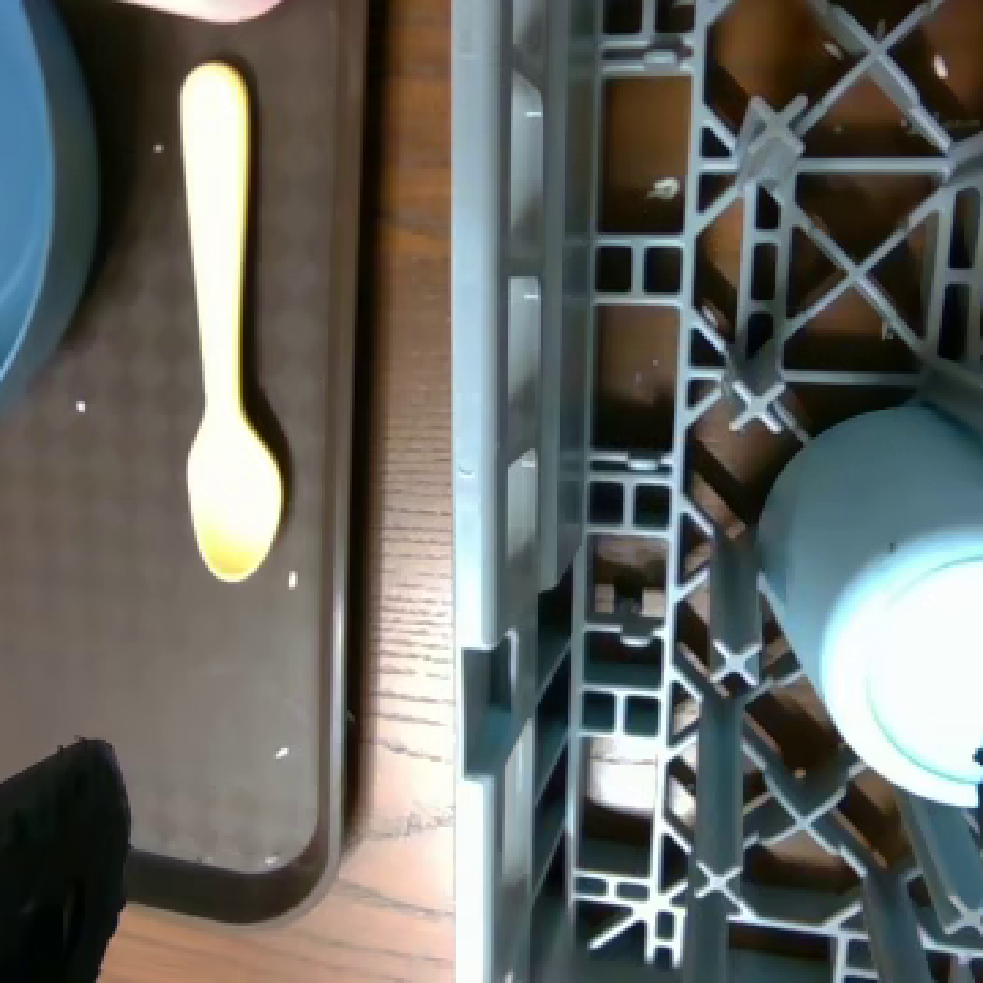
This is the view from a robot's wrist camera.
Which way should the end effector shift to line up with the spoon at 230,468, left or right?
[1] right
[2] left
2
Which way should the end effector shift to line up with the black tray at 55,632, left or right?
[1] right
[2] left
2
Along the approach vector, what's the offset from the TCP to the black tray?
[1] 20 centimetres
[2] 5 centimetres
[3] 10 centimetres
[4] 41 centimetres
1
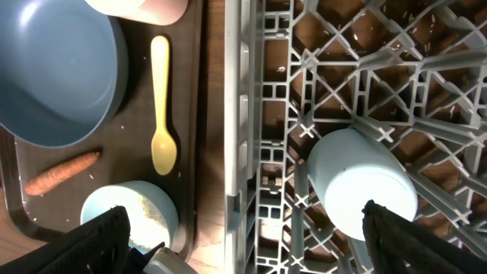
Which way should the end effector shift to line up with the carrot, left or right?
[1] right
[2] left
2
Which way should the end effector shift to line up with the black tray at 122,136, left or right?
[1] right
[2] left
2
Along the approach vector, what's the offset from the TCP to the carrot?
[1] 34 centimetres
[2] 20 centimetres
[3] 11 centimetres
[4] 7 centimetres
2
